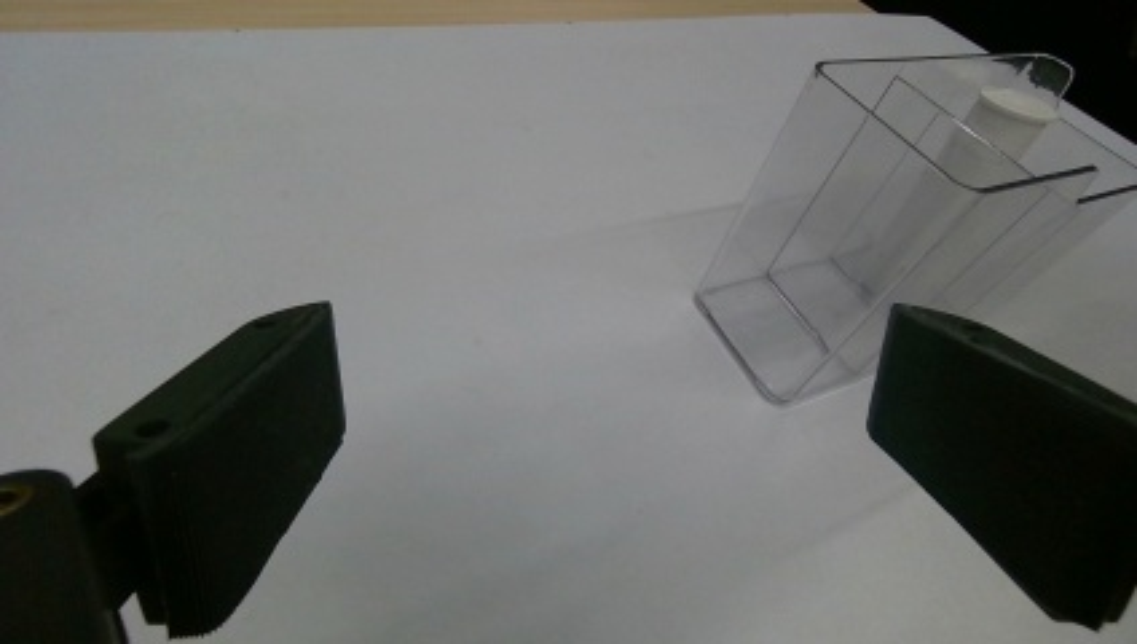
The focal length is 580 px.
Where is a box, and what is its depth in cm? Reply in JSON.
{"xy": [808, 269], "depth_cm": 19.3}
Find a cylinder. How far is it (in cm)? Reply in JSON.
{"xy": [1001, 114], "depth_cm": 22.2}
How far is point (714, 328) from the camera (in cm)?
23.5
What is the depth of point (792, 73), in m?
0.40
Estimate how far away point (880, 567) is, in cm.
18.5
